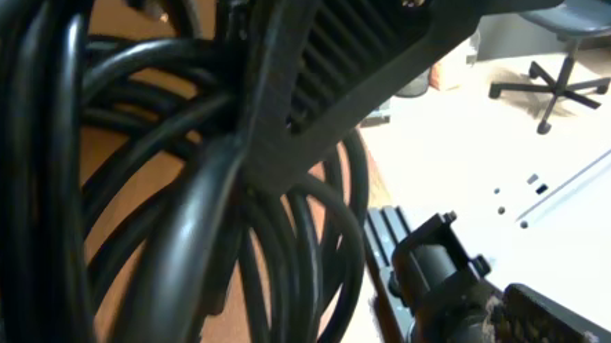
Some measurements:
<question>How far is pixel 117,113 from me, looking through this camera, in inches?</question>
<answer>~3.5 inches</answer>
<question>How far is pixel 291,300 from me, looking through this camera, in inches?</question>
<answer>~4.7 inches</answer>
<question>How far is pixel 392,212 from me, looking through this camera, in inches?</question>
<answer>~22.9 inches</answer>
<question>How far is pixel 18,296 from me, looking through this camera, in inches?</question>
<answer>~2.8 inches</answer>
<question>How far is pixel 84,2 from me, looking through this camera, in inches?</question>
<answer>~2.9 inches</answer>
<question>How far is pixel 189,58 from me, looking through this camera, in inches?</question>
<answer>~3.7 inches</answer>
